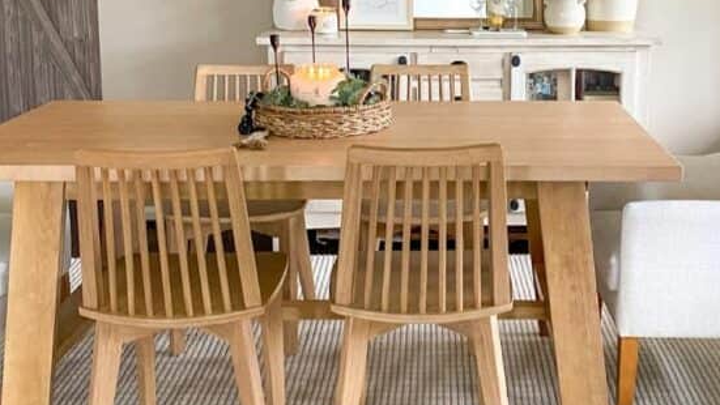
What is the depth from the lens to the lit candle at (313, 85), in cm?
255.5
